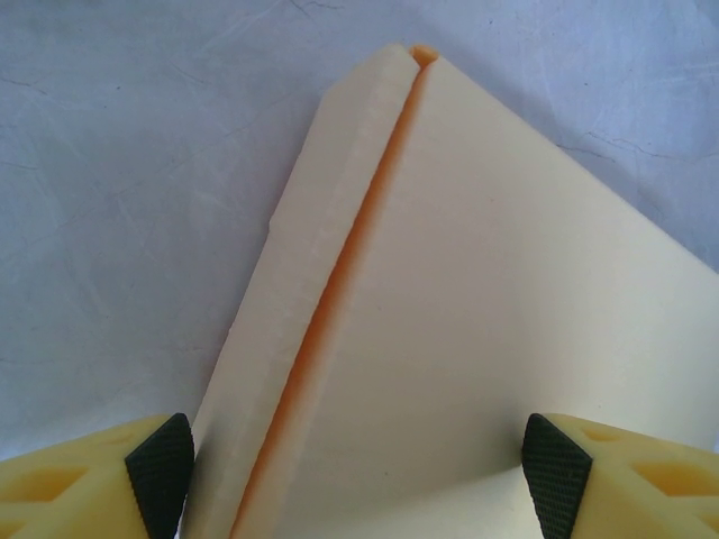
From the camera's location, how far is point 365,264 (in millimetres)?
81

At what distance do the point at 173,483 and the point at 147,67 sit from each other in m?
0.09

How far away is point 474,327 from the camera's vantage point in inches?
3.66

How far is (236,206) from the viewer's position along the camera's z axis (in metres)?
0.11

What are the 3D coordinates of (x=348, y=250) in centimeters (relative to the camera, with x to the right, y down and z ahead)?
(-0.1, -0.4, 8.1)

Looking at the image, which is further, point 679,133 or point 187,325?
point 679,133

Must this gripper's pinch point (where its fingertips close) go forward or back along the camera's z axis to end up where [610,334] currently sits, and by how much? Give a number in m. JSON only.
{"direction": "forward", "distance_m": 0.021}

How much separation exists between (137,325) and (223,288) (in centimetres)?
2.2

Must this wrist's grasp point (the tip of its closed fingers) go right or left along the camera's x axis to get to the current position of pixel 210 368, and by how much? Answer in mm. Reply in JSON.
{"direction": "left", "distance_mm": 38}

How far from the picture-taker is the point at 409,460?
8.9 cm

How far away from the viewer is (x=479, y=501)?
0.326 ft

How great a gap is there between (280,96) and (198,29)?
0.02 m

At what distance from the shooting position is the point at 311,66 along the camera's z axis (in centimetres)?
11.2

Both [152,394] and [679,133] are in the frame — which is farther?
[679,133]

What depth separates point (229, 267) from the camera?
0.367ft

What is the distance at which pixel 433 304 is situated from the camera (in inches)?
3.46

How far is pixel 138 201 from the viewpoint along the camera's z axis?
100mm

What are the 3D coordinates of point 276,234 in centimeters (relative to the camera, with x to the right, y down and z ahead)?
(-1.8, -0.9, 10.6)

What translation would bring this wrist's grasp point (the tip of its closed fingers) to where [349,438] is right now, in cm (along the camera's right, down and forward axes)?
(-0.1, -0.4, -1.0)

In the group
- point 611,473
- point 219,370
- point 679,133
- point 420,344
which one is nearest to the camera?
point 611,473

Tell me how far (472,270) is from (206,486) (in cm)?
6.8

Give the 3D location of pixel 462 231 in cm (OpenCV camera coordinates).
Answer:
(2.2, -0.8, 9.0)

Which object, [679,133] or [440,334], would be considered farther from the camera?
[679,133]

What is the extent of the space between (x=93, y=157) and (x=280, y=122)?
0.04 m

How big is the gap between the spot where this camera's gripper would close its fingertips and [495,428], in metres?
0.03

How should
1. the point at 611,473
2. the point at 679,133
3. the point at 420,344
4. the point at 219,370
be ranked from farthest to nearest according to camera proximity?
the point at 679,133, the point at 219,370, the point at 420,344, the point at 611,473

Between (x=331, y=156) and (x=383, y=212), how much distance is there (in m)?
0.02
